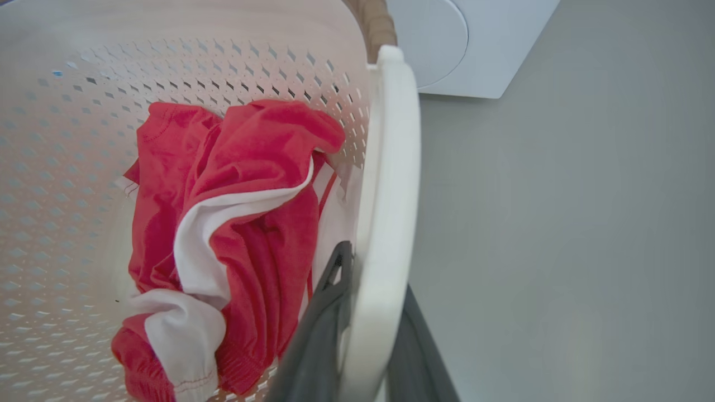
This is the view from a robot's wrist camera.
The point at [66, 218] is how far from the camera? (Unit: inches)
roughly 8.3 inches
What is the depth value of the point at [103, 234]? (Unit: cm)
roughly 23.1 centimeters
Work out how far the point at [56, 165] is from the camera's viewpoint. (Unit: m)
roughly 0.202 meters
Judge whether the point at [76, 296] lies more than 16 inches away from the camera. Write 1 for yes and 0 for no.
0
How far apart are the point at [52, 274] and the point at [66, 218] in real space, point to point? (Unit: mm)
roughly 45 millimeters
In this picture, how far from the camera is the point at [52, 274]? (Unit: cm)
roughly 19.9 centimeters
